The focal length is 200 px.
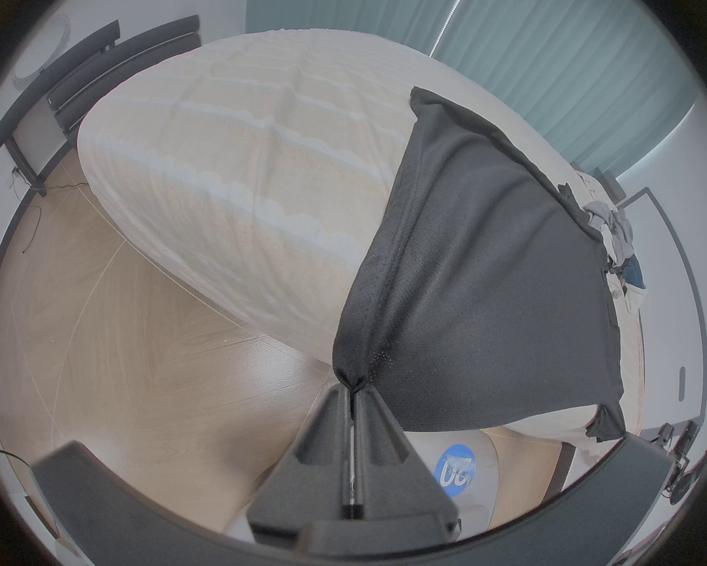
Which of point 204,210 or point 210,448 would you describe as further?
point 210,448

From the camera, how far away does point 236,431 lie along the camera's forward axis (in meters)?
0.372

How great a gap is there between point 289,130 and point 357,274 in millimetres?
139

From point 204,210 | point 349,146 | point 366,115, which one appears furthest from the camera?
point 366,115

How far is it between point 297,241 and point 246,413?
0.493m

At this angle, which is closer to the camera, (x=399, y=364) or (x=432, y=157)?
(x=399, y=364)

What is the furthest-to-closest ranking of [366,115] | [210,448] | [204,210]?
[210,448], [366,115], [204,210]

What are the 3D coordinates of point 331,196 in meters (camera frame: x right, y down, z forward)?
(-0.015, -0.058, 0.128)

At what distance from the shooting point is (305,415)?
433mm

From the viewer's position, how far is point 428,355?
0.133 m

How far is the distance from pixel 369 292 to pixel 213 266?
0.141 meters

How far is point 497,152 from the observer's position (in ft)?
0.735

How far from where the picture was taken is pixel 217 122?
0.126 m

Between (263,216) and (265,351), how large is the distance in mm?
434

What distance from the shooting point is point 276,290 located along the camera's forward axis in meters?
0.139

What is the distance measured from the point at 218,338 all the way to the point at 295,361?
0.207 metres

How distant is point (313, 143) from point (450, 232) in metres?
0.132

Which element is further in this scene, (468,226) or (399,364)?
(468,226)

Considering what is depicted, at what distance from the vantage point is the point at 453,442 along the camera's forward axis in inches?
9.82

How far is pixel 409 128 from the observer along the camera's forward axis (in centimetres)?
19.2

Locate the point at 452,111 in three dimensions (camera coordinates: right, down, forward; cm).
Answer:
(14.7, -25.3, 22.1)

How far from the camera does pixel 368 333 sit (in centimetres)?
11.2

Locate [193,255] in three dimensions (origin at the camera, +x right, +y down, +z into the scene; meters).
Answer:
(-0.152, -0.027, 0.158)
